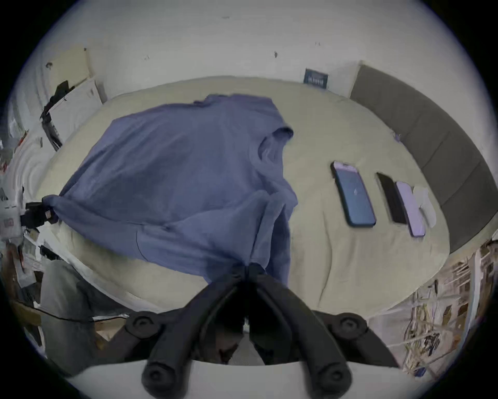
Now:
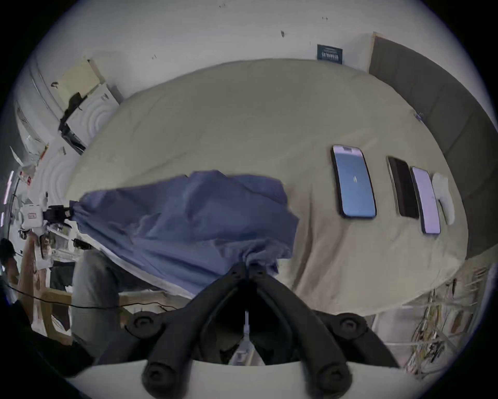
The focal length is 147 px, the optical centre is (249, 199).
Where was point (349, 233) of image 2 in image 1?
[357, 240]
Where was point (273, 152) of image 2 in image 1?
[281, 164]
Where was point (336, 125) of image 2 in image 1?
[332, 143]
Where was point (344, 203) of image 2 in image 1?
[350, 213]
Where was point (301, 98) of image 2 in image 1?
[297, 116]
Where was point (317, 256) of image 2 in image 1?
[336, 264]
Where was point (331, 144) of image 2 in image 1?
[331, 160]
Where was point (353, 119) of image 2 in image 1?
[345, 139]
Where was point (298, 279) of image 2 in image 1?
[322, 289]
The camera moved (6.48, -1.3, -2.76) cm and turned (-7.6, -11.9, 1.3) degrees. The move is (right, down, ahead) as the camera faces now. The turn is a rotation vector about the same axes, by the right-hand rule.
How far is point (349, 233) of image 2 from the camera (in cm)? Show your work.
In image 1: (357, 240)
Lens distortion: too large to triangulate
Estimated depth ≈ 18.9 cm
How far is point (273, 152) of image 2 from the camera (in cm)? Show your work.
In image 1: (281, 164)
Lens distortion: small
Corrected for the turn = (281, 164) rotated by (7.6, 11.9, -1.3) degrees = (316, 138)
Disparity in x = 316 - 273 = 43 px
Pixels from centre = 316 - 249 = 67 px
Depth = (focal length × move right - pixels from centre × move ahead) / disparity = (147 × 6.48 - 67 × (-2.76)) / 43 = (952.56 - (-184.92)) / 43 = 1137.48 / 43 = 26.5 cm
